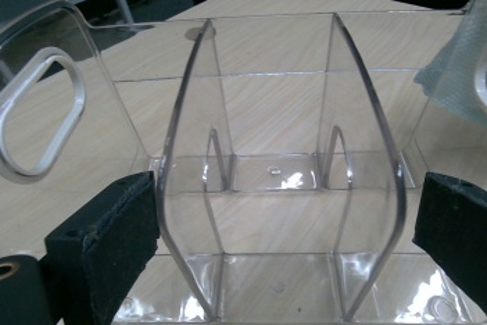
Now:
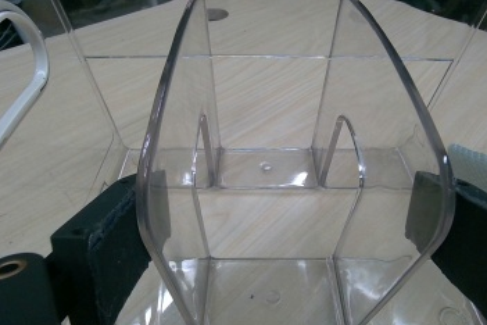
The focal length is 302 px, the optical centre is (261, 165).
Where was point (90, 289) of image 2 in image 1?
on the gripper
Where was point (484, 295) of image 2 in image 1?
on the gripper
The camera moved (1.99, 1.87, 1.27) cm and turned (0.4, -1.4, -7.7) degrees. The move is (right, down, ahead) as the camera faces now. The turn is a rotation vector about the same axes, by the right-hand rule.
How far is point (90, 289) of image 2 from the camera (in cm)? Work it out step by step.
Match in image 1: it moves with the camera, so can't triangulate
Estimated depth ≈ 6.1 cm
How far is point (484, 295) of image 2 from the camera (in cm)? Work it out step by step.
Match in image 1: it moves with the camera, so can't triangulate
Estimated depth ≈ 6.7 cm
